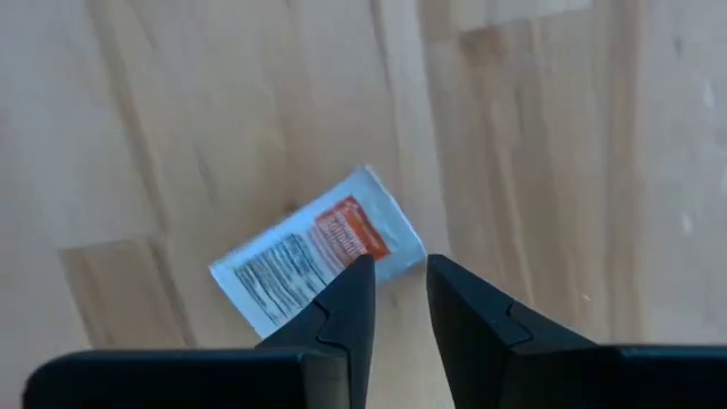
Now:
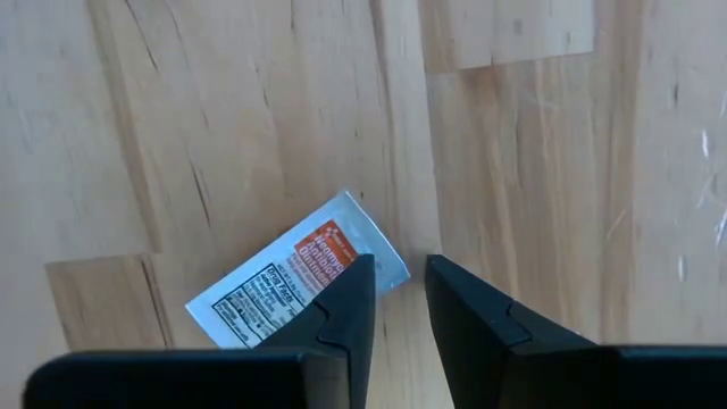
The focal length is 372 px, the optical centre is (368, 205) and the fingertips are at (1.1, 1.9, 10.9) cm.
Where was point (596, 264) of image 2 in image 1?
[601, 222]
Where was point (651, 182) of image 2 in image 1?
[653, 136]
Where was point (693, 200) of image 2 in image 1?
[697, 154]
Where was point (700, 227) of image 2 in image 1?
[702, 180]
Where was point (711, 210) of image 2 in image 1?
[713, 162]
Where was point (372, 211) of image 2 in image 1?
[387, 186]
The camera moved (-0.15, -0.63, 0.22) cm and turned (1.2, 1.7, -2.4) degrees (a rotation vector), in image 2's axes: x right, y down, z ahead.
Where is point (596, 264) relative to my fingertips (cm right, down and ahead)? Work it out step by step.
In image 1: (601, 222)
Lens distortion: small
Without the rotation = (601, 222) rotated by (-1.2, -1.7, 2.4) degrees = (585, 239)
Disparity in y = 239 - 264 = -25 px
Pixels from centre = 239 - 205 = 34 px
Depth = (focal length * move down - pixels from centre * move ahead) / disparity = (372 * (-0.63) - 34 * 0.22) / (-25) = (-234.36 - 7.48) / (-25) = -241.84 / (-25) = 9.7 cm
Right of the camera = (x - centre x) * depth / focal length = (596 - 368) * 9.7 / 372 = 5.9 cm
Down from the camera = (y - centre y) * depth / focal length = (264 - 205) * 9.7 / 372 = 1.5 cm
From the fingertips = (right, down, depth) - fingertips = (5.9, 1.5, 9.7) - (1.1, 1.9, 10.9) = (4.8, -0.4, -1.2) cm
Between the fingers? maybe
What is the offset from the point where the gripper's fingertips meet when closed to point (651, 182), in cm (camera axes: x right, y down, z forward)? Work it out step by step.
In image 1: (653, 136)
Lens distortion: small
Without the rotation = (653, 136) rotated by (-1.2, -1.7, 2.4) degrees = (637, 157)
Disparity in y = 157 - 182 = -25 px
Pixels from centre = 157 - 205 = -48 px
Depth = (focal length * move down - pixels from centre * move ahead) / disparity = (372 * (-0.63) - (-48) * 0.22) / (-25) = (-234.36 - (-10.56)) / (-25) = -223.8 / (-25) = 9.0 cm
Right of the camera = (x - centre x) * depth / focal length = (651 - 368) * 9.0 / 372 = 6.8 cm
Down from the camera = (y - centre y) * depth / focal length = (182 - 205) * 9.0 / 372 = -0.6 cm
From the fingertips = (right, down, depth) - fingertips = (6.8, -0.6, 9.0) - (1.1, 1.9, 10.9) = (5.7, -2.5, -1.9) cm
Between the fingers? no
